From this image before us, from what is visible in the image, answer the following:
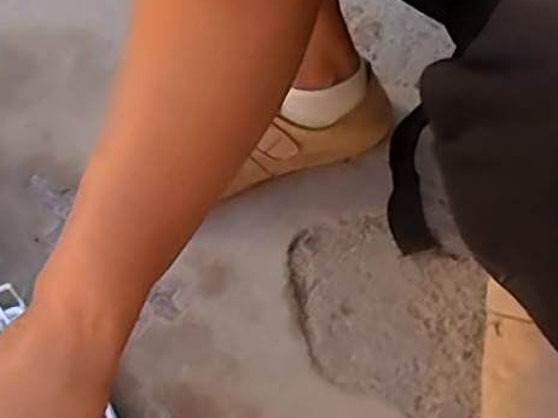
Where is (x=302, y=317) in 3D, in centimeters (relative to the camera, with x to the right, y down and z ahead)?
(2.0, 8.8, 54.7)

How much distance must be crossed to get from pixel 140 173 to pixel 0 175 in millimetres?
379

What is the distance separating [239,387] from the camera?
509mm

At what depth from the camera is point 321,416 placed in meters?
0.50

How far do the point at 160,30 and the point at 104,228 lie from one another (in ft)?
0.31

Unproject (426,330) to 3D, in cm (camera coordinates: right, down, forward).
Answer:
(12.0, 9.8, 54.0)

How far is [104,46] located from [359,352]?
0.41 meters

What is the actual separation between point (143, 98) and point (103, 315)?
0.329ft

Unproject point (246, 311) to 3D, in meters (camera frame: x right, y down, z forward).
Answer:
(-0.025, 0.083, 0.551)

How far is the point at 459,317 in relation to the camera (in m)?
0.54

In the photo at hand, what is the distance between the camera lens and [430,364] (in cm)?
52.1

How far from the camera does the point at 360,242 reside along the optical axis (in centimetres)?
58.9

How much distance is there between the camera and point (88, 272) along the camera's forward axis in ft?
1.00

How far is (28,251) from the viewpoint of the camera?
0.60 meters

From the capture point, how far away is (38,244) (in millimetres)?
605

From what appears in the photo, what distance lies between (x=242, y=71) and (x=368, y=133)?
0.988 feet

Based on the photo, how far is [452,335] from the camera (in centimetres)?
53.6

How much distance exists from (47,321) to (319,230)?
1.074 feet
